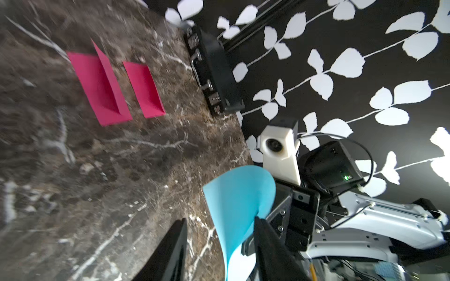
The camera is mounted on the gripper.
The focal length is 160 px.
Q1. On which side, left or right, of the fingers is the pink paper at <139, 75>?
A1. left

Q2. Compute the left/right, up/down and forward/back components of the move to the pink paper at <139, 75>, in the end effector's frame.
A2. left 17.8 cm, up 4.4 cm and forward 30.3 cm

